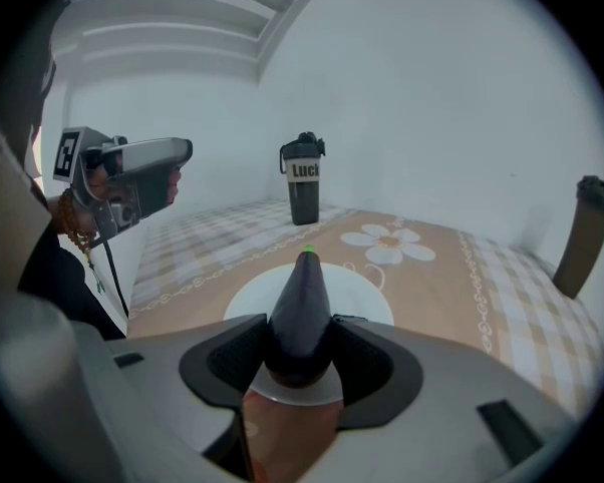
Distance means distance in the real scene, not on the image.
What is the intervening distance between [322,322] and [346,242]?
0.207 metres

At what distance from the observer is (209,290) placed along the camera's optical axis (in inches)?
7.01

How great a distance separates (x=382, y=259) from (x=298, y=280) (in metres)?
0.161

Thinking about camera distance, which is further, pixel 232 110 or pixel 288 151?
pixel 232 110

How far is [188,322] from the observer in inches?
5.09

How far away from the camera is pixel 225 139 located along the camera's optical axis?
1.968 feet

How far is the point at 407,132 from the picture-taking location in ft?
1.051

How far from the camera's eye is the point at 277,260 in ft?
0.789

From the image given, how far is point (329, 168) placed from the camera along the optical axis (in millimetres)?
536

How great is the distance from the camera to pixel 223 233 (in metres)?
0.364

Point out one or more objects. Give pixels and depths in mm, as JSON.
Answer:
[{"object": "eggplant", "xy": [303, 288], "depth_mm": 117}, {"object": "white plate", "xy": [247, 295], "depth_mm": 158}]

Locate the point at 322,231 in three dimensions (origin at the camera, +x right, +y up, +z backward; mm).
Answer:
(46, 21, -336)

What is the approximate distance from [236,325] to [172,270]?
239 mm

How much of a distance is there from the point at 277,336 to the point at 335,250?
19.3cm

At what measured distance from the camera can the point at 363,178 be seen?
46.3cm

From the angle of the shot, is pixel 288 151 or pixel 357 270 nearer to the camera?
pixel 357 270

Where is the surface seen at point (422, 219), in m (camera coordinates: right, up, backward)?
(0.349, 0.063, -0.369)
